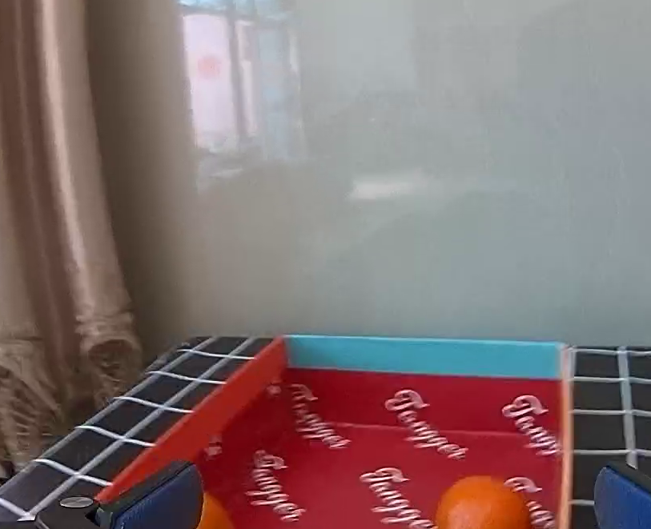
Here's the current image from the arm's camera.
**Could you estimate how far the orange @ (x=482, y=522) is from the camera?**
20.8 centimetres

**Guess how far the red box @ (x=322, y=362) is from the lens.**
35.2 centimetres

**From where the camera stands, is the spot at pixel (x=140, y=430) or the spot at pixel (x=192, y=357) closer?**
The spot at pixel (x=140, y=430)

